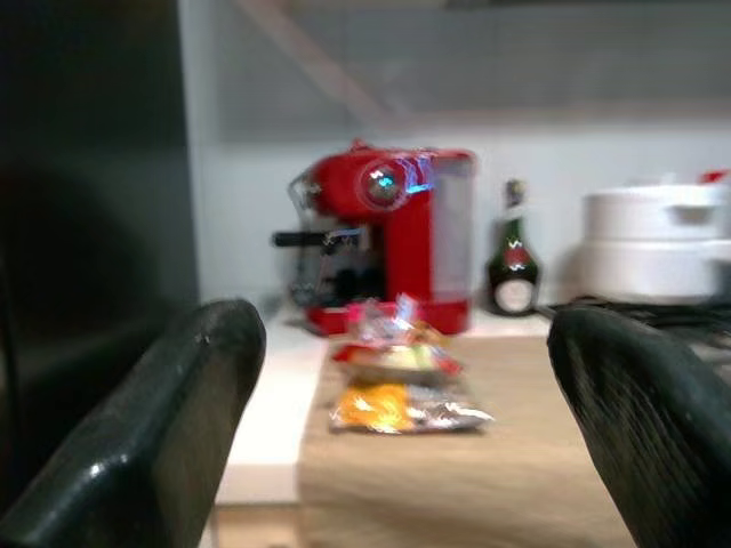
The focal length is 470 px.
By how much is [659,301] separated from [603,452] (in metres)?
0.676

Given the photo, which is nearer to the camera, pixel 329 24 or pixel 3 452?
pixel 3 452

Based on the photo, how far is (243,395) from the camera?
0.088 metres

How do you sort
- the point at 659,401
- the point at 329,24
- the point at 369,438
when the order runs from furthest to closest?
the point at 329,24 > the point at 369,438 > the point at 659,401

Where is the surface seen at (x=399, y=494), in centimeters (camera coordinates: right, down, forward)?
(2.2, 16.0, 33.1)

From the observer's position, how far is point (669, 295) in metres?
0.641

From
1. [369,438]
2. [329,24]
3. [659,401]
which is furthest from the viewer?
[329,24]

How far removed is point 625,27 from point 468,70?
0.301m

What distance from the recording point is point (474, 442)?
1.170 feet

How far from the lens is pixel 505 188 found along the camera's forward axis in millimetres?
803

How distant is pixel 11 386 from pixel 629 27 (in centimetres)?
106.9

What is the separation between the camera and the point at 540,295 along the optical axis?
2.915 ft

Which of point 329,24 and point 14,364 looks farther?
point 329,24

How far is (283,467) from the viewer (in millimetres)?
340

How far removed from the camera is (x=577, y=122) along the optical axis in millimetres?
866

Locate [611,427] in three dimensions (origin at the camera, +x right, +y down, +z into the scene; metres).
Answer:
(0.042, 0.026, 0.078)

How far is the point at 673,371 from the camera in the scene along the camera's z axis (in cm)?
6.4

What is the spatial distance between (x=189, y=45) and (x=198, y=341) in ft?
3.056

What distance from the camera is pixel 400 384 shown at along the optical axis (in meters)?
0.391

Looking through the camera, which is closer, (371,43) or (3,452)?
(3,452)

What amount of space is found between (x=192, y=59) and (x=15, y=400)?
67.8 cm

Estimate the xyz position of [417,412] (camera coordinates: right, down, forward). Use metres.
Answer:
(0.040, 0.113, 0.371)

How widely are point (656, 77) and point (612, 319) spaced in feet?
3.270
